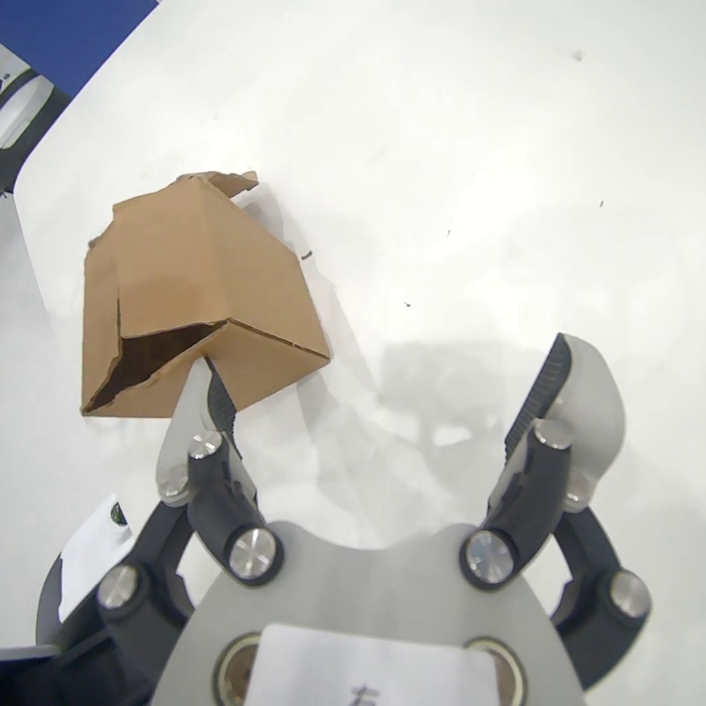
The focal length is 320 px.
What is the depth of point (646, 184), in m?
0.156
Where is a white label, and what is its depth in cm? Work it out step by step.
Position in the image: (299, 665)
Opposite edges: (254, 665), (493, 665)
Apparent size = 493 - 254 = 239 px
Physical size ≈ 3.4 cm
Depth = focal length * physical size / apparent size = 320 * 3.4 / 239 = 4.6 cm
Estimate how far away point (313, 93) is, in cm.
23.8
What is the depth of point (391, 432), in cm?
16.3
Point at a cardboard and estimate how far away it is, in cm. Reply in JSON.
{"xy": [184, 278], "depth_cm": 11.9}
